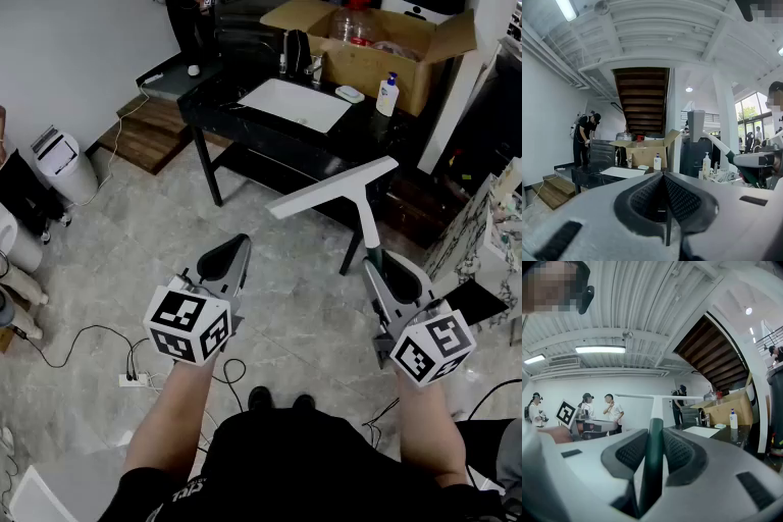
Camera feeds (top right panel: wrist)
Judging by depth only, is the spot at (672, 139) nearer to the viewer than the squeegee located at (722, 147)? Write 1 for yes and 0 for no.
0
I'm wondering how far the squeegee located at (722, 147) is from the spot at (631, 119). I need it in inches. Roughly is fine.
Straight line: 124 inches.
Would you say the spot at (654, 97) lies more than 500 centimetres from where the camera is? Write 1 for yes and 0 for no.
0
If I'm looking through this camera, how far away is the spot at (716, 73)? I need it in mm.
Close to 1307 millimetres.
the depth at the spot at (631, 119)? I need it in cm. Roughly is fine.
It's about 316 centimetres away.
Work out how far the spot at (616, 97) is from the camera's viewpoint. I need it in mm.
It's roughly 3087 millimetres from the lens.
